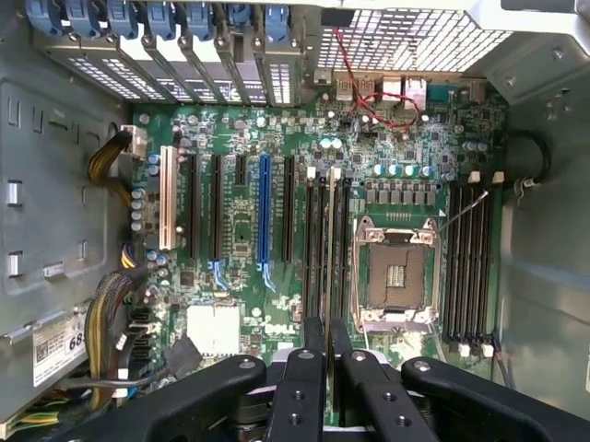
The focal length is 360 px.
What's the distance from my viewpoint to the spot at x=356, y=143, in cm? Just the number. 30.8
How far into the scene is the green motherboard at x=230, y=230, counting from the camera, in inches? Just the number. 12.3
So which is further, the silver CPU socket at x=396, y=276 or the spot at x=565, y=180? silver CPU socket at x=396, y=276
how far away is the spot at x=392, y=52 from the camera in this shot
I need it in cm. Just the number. 23.7
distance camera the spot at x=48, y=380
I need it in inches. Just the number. 8.7
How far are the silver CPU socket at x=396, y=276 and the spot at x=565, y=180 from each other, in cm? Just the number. 14.0
